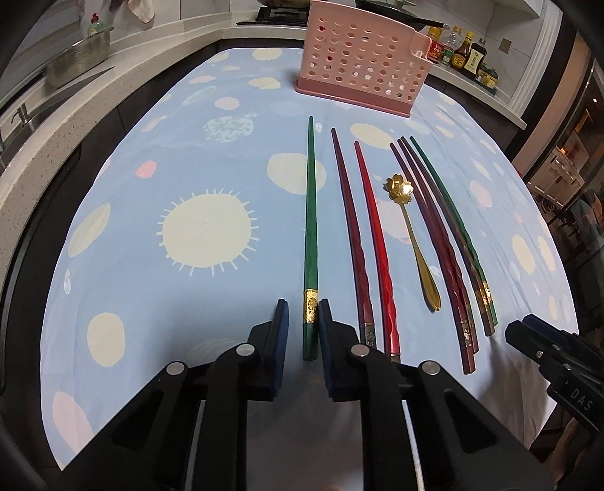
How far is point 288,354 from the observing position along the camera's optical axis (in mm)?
114

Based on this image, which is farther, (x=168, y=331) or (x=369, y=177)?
(x=369, y=177)

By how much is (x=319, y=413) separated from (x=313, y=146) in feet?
0.691

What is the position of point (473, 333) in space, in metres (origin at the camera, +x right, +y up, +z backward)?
(0.125, -0.064, -0.127)

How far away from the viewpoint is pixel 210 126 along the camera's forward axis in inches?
7.97

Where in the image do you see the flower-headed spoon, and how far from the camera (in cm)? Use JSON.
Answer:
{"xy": [410, 227], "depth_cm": 17.3}

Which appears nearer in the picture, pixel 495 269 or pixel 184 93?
pixel 495 269

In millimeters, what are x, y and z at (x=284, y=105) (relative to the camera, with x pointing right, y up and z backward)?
(-22, 171, -246)

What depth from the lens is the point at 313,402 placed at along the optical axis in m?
0.101

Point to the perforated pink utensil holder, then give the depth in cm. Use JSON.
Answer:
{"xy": [362, 72], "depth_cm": 24.2}

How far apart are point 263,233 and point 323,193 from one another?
59 millimetres

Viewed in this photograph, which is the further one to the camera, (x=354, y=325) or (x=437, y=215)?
(x=437, y=215)

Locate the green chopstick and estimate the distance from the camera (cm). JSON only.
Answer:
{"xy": [310, 234], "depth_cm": 15.4}

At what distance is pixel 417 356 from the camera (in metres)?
0.120

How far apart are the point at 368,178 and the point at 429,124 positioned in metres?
0.236

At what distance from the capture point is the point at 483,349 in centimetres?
12.4

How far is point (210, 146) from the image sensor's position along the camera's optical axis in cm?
18.6

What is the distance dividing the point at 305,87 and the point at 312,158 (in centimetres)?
16.5

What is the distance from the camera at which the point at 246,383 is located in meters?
0.065

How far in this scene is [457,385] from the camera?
54 mm
